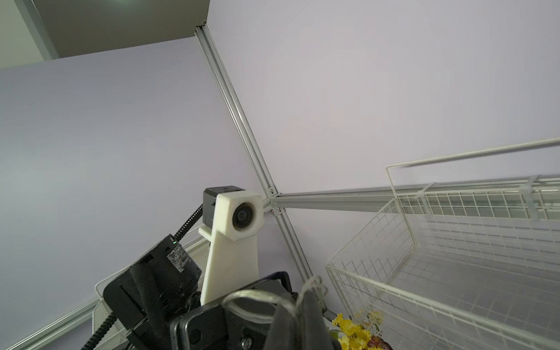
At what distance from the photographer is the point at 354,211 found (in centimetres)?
42.7

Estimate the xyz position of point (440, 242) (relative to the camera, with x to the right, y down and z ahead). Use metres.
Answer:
(0.236, 0.092, 0.324)

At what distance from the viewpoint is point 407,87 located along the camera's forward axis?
10.93 inches

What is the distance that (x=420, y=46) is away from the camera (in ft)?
0.812

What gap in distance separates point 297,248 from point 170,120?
536mm

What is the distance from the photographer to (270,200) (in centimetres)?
75.9

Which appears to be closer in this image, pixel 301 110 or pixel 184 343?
pixel 184 343

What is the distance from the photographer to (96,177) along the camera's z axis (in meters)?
0.601

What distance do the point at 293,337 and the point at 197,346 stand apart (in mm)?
108

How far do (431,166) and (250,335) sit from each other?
280 mm

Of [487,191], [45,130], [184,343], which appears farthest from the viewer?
[45,130]

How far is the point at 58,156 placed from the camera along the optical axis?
57.7cm

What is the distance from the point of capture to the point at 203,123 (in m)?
0.715

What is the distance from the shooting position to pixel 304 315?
0.261 feet

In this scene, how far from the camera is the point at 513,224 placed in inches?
9.20

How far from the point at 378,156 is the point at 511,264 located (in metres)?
0.202

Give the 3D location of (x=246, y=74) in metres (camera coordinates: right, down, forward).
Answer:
(-0.086, -0.251, 0.621)

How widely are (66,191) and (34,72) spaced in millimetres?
268

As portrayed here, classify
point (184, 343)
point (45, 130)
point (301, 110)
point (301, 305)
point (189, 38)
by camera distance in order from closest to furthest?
point (301, 305)
point (184, 343)
point (301, 110)
point (45, 130)
point (189, 38)

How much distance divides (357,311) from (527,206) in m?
0.197

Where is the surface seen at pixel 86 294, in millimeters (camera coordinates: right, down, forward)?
(-446, 259, 569)

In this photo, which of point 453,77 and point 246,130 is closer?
point 453,77

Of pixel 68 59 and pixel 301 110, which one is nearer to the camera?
pixel 301 110
